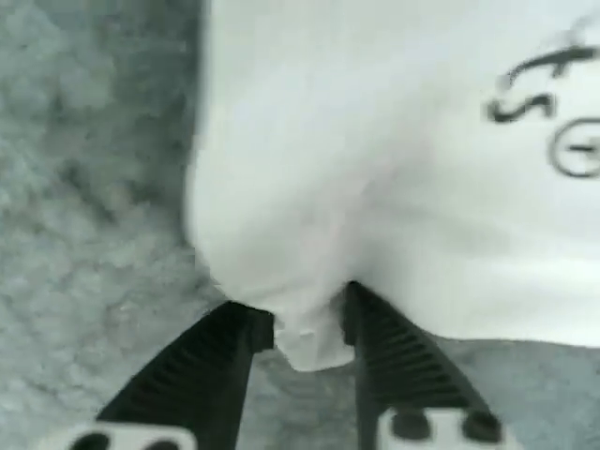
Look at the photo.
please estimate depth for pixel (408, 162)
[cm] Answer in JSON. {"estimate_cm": 9.5}
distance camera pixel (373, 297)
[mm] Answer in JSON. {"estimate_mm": 113}
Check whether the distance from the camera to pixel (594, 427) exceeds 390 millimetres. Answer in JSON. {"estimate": false}
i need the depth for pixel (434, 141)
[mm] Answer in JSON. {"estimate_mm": 93}
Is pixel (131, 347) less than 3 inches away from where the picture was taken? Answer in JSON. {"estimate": false}
